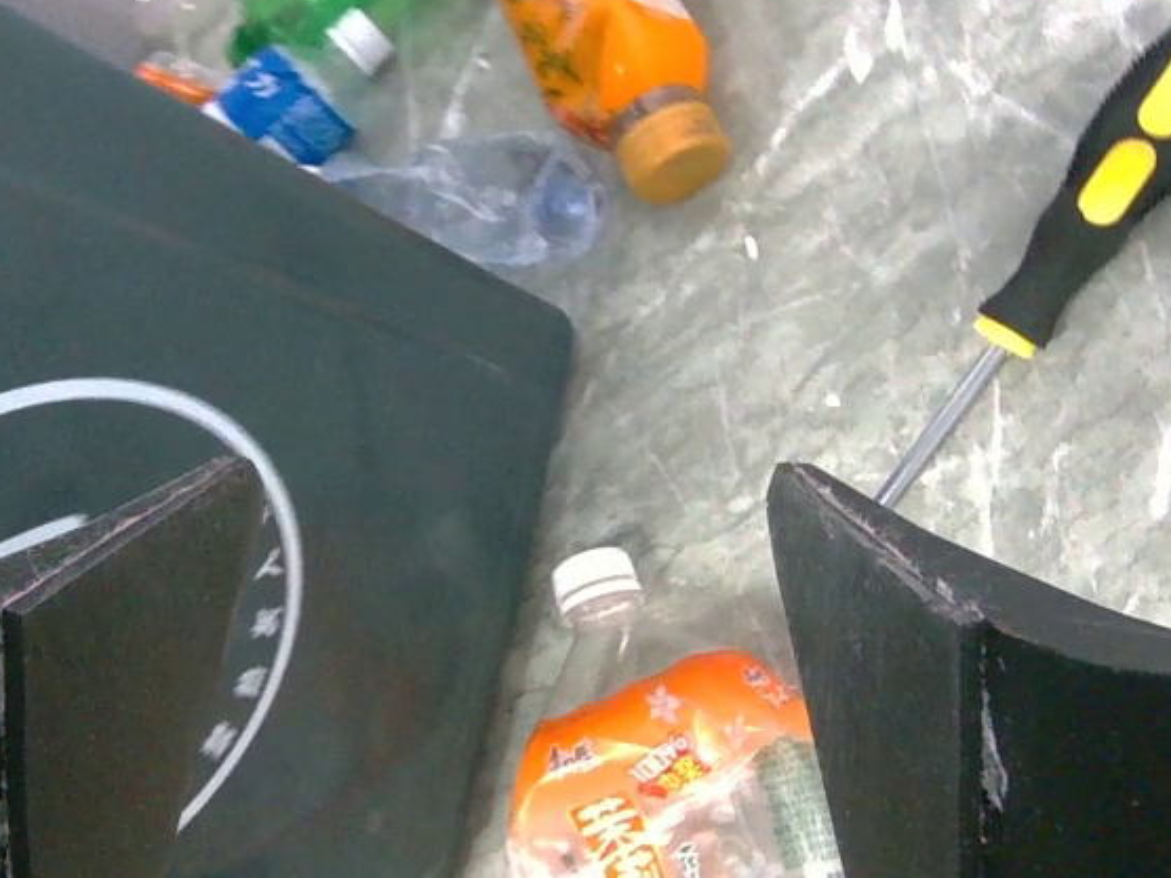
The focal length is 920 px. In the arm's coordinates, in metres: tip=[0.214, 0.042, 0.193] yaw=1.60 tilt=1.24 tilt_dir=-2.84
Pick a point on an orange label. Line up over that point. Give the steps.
Orange label: at (653, 750)
Where the gripper would land: (892, 550)
Gap right in the picture: about -0.059 m
Gap up in the picture: about -0.058 m
Picture right, in the arm's axes = (cos(yaw), sin(yaw)) = (cos(1.60), sin(1.60)) = (-0.029, 1.000)
Picture up, in the arm's axes = (-sin(yaw), cos(yaw)) = (-1.000, -0.029)
Move = gap right * picture right + gap up * picture up = -0.059 * (-0.029, 1.000) + (-0.058) * (-1.000, -0.029) = (0.060, -0.057) m
New position = tip + move = (0.214, 0.042) + (0.060, -0.057) = (0.274, -0.015) m
Distance to move = sqrt(0.060^2 + (-0.057)^2) = 0.083 m
Already lined up (within 0.02 m)? 0.083 >= 0.02, so no
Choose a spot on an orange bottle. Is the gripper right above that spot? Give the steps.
Orange bottle: at (609, 36)
Where the gripper would land: (892, 550)
Gap right in the picture: about -0.065 m
Gap up in the picture: about 0.184 m
Picture right, in the arm's axes = (cos(yaw), sin(yaw)) = (cos(1.60), sin(1.60)) = (-0.029, 1.000)
Picture up, in the arm's axes = (-sin(yaw), cos(yaw)) = (-1.000, -0.029)
Move = gap right * picture right + gap up * picture up = -0.065 * (-0.029, 1.000) + 0.184 * (-1.000, -0.029) = (-0.182, -0.070) m
New position = tip + move = (0.214, 0.042) + (-0.182, -0.070) = (0.032, -0.028) m
Distance to move = sqrt((-0.182)^2 + (-0.070)^2) = 0.195 m
Lined up (within 0.02 m)? 0.195 >= 0.02, so no
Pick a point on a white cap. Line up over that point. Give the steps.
White cap: at (597, 573)
Where the gripper would land: (892, 550)
Gap right in the picture: about -0.095 m
Gap up in the picture: about -0.004 m
Picture right, in the arm's axes = (cos(yaw), sin(yaw)) = (cos(1.60), sin(1.60)) = (-0.029, 1.000)
Picture up, in the arm's axes = (-sin(yaw), cos(yaw)) = (-1.000, -0.029)
Move = gap right * picture right + gap up * picture up = -0.095 * (-0.029, 1.000) + (-0.004) * (-1.000, -0.029) = (0.007, -0.095) m
New position = tip + move = (0.214, 0.042) + (0.007, -0.095) = (0.221, -0.053) m
Distance to move = sqrt(0.007^2 + (-0.095)^2) = 0.095 m
Already lined up (within 0.02 m)? 0.095 >= 0.02, so no
